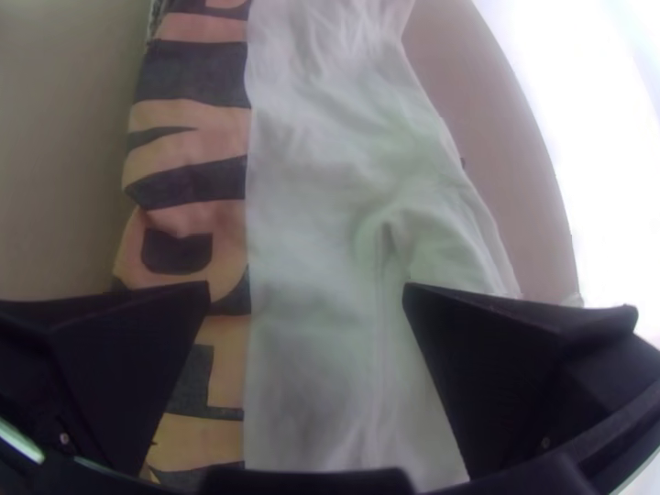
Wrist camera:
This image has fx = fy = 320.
Q1. Tell me which of the surface at (269, 74) and the surface at (203, 230) sits nearer to the lens.
A1. the surface at (203, 230)

Q2. Estimate how far from the lens the surface at (324, 241) is.
A2. ~5.0 in

Q3. Who's closer to the camera, the surface at (165, 390) or the surface at (58, 140)?
A3. the surface at (165, 390)

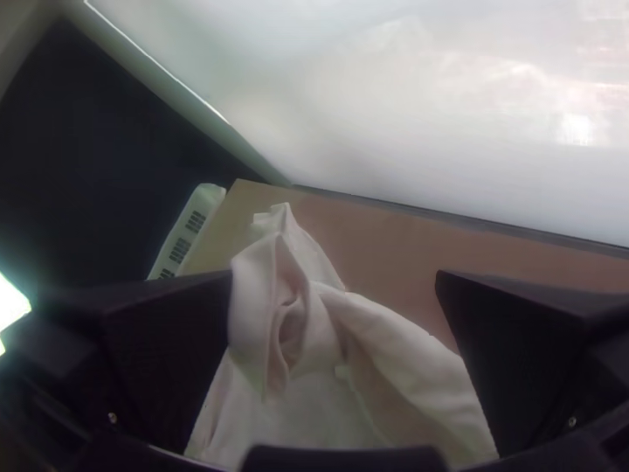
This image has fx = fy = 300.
Q4. Tell me which of the surface at (222, 212) and the surface at (382, 80) sits nearer to the lens.
A4. the surface at (382, 80)

Q5. Estimate how far from the lens the surface at (197, 142) is.
A5. ~60.3 in

Q6. Who's closer to the camera, the surface at (519, 155) or the surface at (352, 125)?
A6. the surface at (519, 155)

